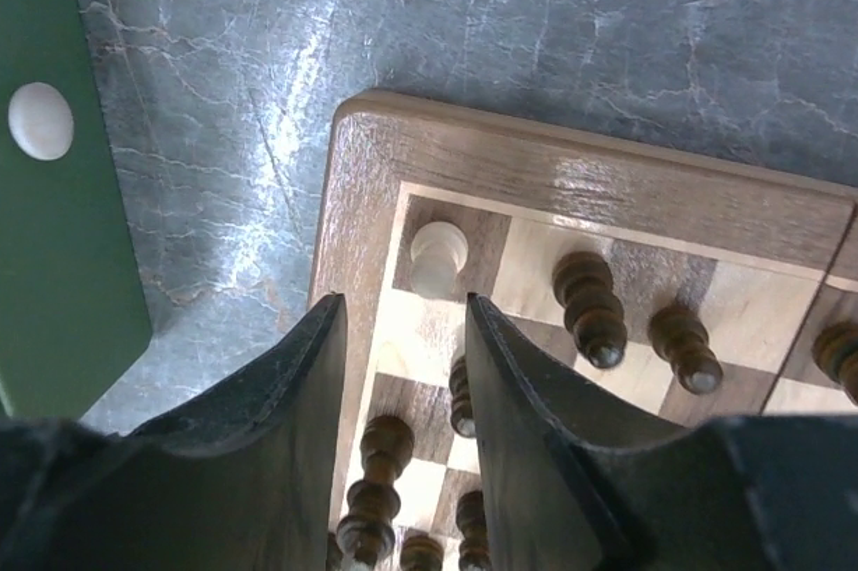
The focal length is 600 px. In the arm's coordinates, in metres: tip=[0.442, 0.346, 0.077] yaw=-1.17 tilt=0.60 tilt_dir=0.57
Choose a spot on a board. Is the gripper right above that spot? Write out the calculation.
Board: at (787, 253)
Going straight down, the gripper lands at: (414, 273)
Gap right in the picture ~ 0.103 m
Gap up in the picture ~ 0.007 m
Picture right, in the arm's axes = (cos(yaw), sin(yaw)) = (cos(-1.17), sin(-1.17)) = (0.390, -0.921)
Picture up, in the arm's axes = (-sin(yaw), cos(yaw)) = (0.921, 0.390)
Move = gap right * picture right + gap up * picture up = 0.103 * (0.390, -0.921) + 0.007 * (0.921, 0.390) = (0.047, -0.092) m
Target = tip + move = (0.442, 0.346) + (0.047, -0.092) = (0.489, 0.254) m
Length of the move = sqrt(0.047**2 + (-0.092)**2) = 0.103 m
Lined up (within 0.02 m)? 0.103 >= 0.02, so no
